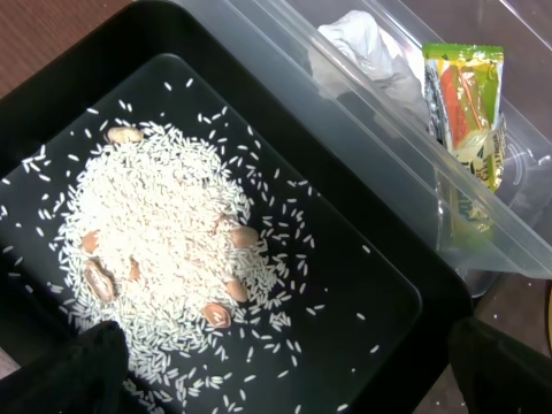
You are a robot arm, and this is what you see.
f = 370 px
Input: Estimate how far the spot at (439, 231) lies from the spot at (212, 289) in the physical scene. (Unit: centimetres) Answer in a sentence.
Output: Measured point to point, the spot at (212, 289) and the spot at (439, 231) are 14.8 cm apart.
Input: Say the depth of the spot at (407, 148). (Unit: centimetres) Answer in a sentence.
Output: The spot at (407, 148) sits 16.6 cm from the camera.
Input: Compute the depth of the spot at (236, 338) in camera coordinates. (Unit: centimetres) Answer in a sentence.
Output: The depth of the spot at (236, 338) is 22.6 cm.
Input: how far away is the spot at (439, 231) from the camera in this shot
(Unit: centimetres) Answer in a sentence.
Output: Looking through the camera, the spot at (439, 231) is about 23.6 cm away.
